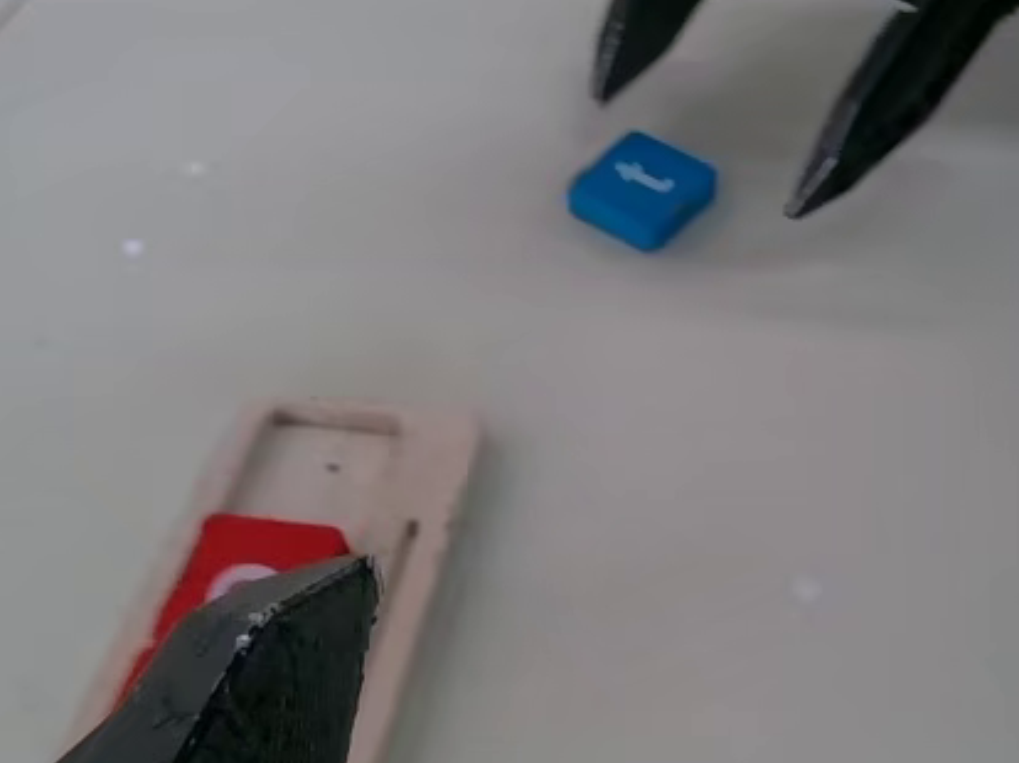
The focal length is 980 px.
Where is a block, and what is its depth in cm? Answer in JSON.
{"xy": [643, 188], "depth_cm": 25.2}
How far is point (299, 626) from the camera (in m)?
0.079
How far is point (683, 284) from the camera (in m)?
0.245
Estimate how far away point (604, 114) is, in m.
0.286
